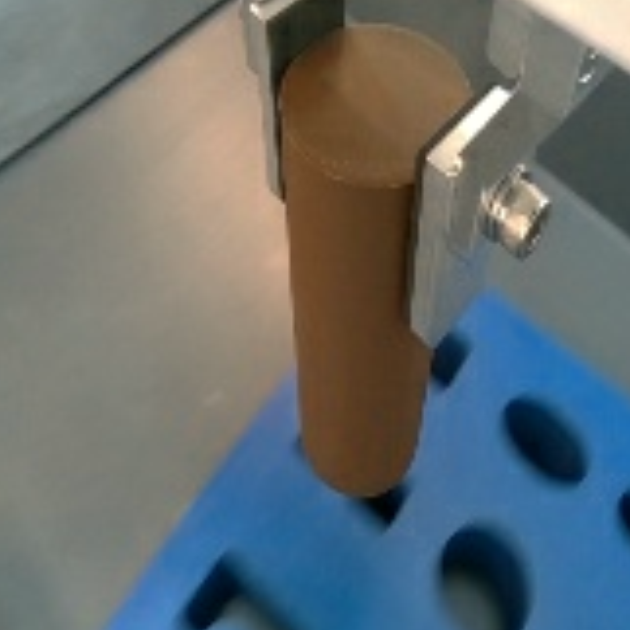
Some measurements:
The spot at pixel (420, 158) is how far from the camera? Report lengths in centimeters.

11.5

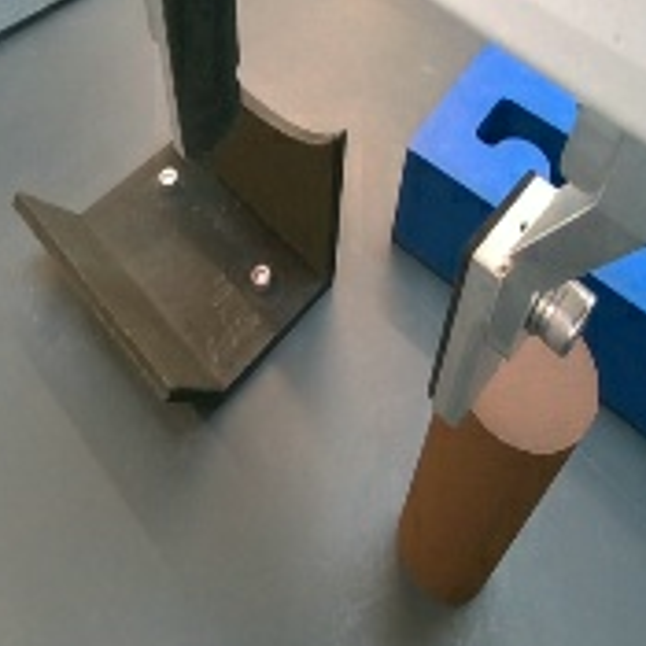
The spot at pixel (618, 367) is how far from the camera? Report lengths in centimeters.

26.6

